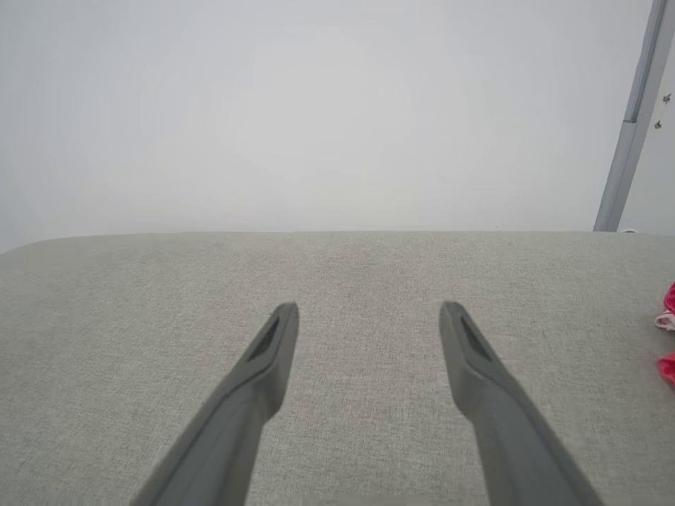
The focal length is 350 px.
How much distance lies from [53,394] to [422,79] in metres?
0.553

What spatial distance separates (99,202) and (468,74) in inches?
26.97

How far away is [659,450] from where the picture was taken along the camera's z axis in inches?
6.82

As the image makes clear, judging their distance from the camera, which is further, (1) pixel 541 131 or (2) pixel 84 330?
(1) pixel 541 131

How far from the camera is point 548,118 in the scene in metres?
0.493

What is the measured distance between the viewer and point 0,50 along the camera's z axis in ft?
1.817

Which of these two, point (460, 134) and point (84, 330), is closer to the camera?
point (84, 330)

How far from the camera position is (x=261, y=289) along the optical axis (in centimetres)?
34.8

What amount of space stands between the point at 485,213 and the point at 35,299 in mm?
641

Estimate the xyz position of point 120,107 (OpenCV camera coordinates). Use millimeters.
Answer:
(-351, -237, 578)

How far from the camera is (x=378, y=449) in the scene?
199mm

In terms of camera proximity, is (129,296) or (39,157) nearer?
(129,296)

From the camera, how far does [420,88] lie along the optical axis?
51.2 centimetres

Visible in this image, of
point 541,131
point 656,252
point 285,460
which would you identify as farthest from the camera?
point 541,131

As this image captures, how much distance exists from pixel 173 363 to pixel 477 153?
1.644 ft

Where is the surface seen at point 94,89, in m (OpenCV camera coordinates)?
(-0.389, -0.262, 0.570)

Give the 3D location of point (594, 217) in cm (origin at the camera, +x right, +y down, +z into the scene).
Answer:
(42.9, -5.9, 54.9)

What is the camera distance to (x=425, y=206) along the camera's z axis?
605 millimetres

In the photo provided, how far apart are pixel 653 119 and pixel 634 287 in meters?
0.391

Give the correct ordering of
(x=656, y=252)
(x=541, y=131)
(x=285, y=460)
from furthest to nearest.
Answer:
1. (x=541, y=131)
2. (x=656, y=252)
3. (x=285, y=460)

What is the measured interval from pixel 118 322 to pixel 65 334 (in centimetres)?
5.0

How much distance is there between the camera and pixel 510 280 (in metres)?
0.313

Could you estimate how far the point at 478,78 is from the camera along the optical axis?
48.8 cm
